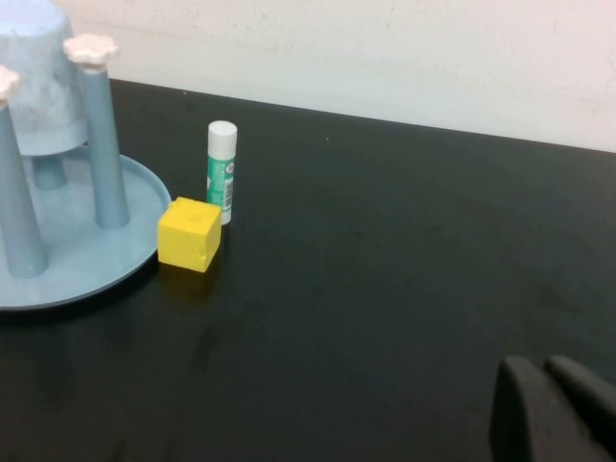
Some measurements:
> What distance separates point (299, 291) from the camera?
It's 41.4 cm away.
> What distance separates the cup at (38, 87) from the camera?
It's 36.6 cm away.
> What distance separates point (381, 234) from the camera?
It's 47.8 cm away.
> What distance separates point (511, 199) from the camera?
It's 54.9 cm away.
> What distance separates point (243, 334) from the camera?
It's 37.5 cm away.
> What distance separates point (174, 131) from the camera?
It's 55.0 cm away.
